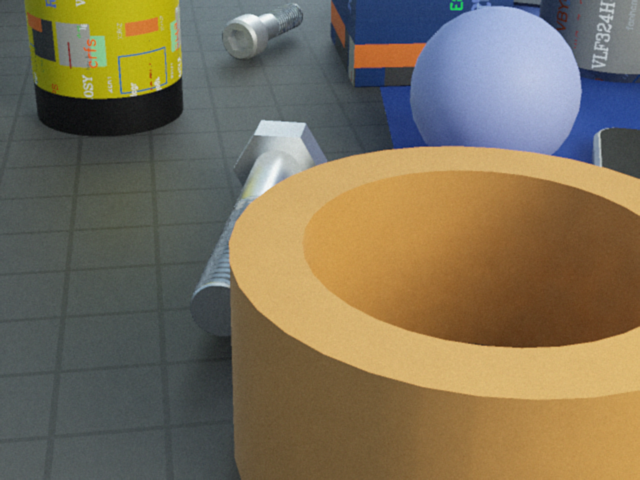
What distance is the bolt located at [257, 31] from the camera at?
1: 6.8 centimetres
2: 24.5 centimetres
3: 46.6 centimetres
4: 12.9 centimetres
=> 3: 46.6 centimetres
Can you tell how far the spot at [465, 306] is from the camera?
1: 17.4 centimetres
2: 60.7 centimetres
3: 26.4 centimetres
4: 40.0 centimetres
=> 3: 26.4 centimetres
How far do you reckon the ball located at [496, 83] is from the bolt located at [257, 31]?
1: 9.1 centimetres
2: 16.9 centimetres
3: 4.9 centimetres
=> 2: 16.9 centimetres
